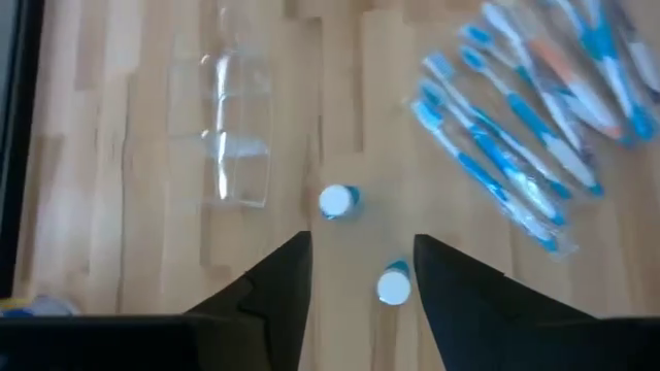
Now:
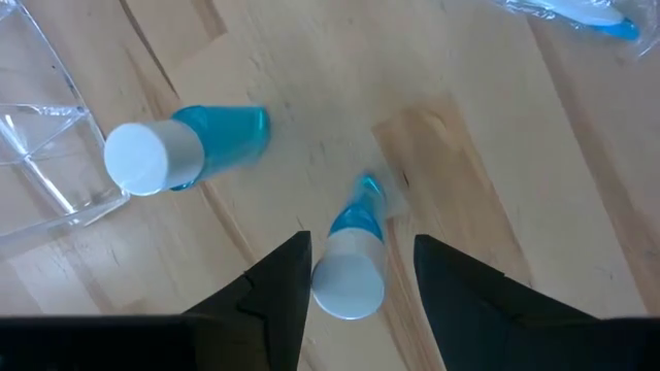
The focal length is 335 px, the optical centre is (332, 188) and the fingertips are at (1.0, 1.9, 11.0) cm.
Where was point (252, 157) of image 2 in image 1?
[351, 218]
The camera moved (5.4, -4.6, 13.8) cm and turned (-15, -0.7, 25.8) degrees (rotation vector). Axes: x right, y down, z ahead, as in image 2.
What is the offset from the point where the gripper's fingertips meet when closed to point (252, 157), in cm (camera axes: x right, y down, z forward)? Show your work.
In image 1: (351, 218)
Lens distortion: small
With the camera's turn undone = (351, 218) rotated by (15, 0.7, -25.8) degrees = (347, 120)
Parallax in x = 347 - 252 = 95 px
Pixels from centre = 347 - 332 = 15 px
Depth = (focal length · move right - pixels from centre · move ahead) / parallax = (335 · 5.4 - 15 · 13.8) / 95 = (1809 - 207) / 95 = 1602 / 95 = 16.9 cm
Right of the camera = (x - centre x) · depth / focal length = (252 - 332) · 16.9 / 335 = -4.0 cm
Down from the camera = (y - centre y) · depth / focal length = (157 - 188) · 16.9 / 335 = -1.6 cm
Offset = (right, down, depth) - fingertips = (-4.0, -1.6, 16.9) - (1.0, 1.9, 11.0) = (-5.0, -3.5, 5.9) cm
Between the fingers? no
